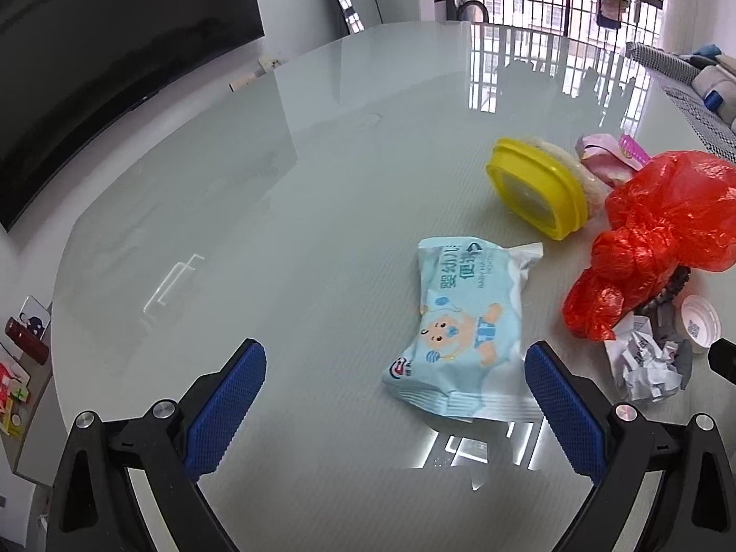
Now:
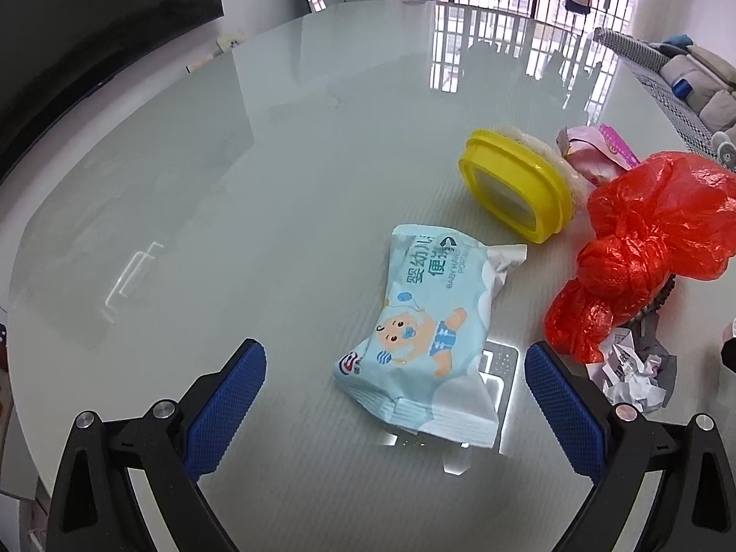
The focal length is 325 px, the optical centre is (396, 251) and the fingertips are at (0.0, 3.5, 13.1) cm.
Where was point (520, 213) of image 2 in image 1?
[542, 213]
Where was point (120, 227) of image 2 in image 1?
[162, 239]
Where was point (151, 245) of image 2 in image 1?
[192, 257]
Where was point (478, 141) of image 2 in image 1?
[502, 148]
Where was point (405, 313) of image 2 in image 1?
[445, 315]
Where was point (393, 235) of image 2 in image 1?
[420, 248]
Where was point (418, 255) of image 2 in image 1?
[448, 262]
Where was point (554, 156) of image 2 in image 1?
[571, 160]
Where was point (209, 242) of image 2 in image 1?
[250, 252]
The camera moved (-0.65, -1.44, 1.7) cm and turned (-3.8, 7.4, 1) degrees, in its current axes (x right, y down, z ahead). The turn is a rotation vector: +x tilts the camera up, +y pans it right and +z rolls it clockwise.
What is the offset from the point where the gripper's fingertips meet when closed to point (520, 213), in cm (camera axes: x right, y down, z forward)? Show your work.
In image 1: (542, 213)
Lens distortion: too large to triangulate
Depth by eye ≈ 18.3 cm
Right of the camera ≈ 7.4 cm
Down from the camera ≈ -2.3 cm
From the fingertips = (right, down, depth) - fingertips = (7.4, -2.3, 18.3) - (0.0, 3.5, 13.1) = (7.4, -5.8, 5.2) cm
If I closed now, would that point be between the fingertips? no
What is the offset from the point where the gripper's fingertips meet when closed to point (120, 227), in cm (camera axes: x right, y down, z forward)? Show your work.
In image 1: (162, 239)
Lens distortion: too large to triangulate
Depth by eye ≈ 20.8 cm
Right of the camera ≈ -24.3 cm
Down from the camera ≈ -2.1 cm
From the fingertips = (right, down, depth) - fingertips = (-24.3, -2.1, 20.8) - (0.0, 3.5, 13.1) = (-24.3, -5.6, 7.7) cm
If I closed now, would that point be between the fingertips? no
